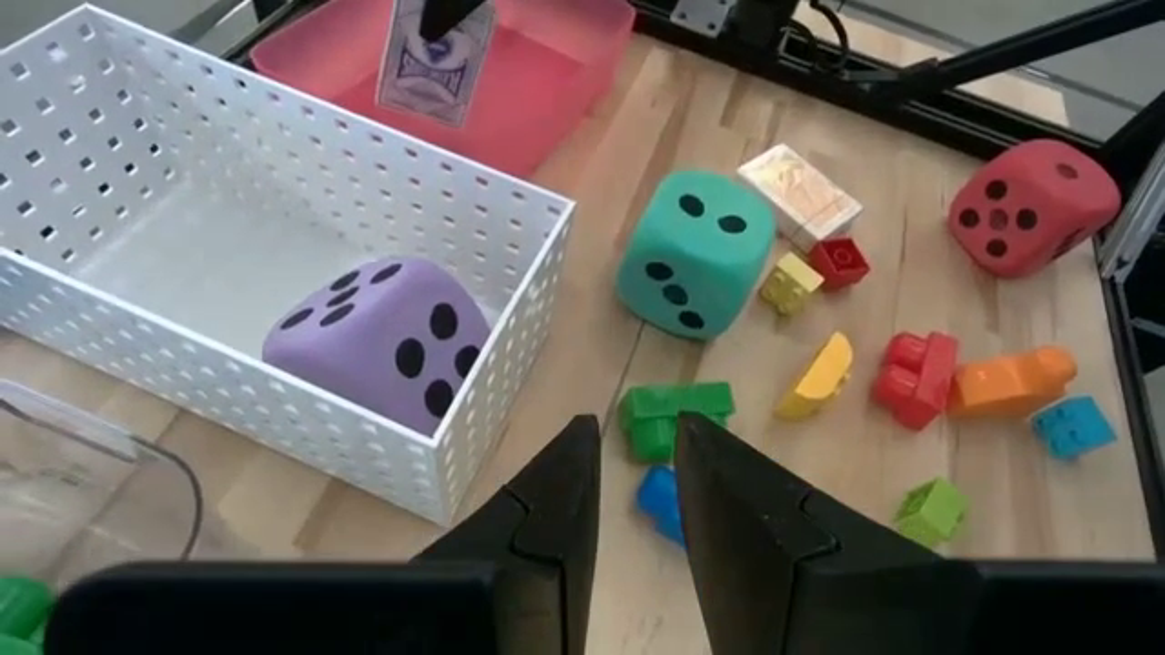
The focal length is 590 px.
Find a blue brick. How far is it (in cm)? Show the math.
Location: (1069, 424)
Opposite edges: (1060, 403), (1084, 451)
Apparent size = √((1084 − 1060)² + (451 − 403)²) = 54 px
Real size ≈ 3.4 cm
Depth = focal length × real size / apparent size = 590 × 3.4 / 54 = 37.1 cm
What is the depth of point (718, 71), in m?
0.586
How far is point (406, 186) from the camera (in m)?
0.323
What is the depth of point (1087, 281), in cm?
51.2
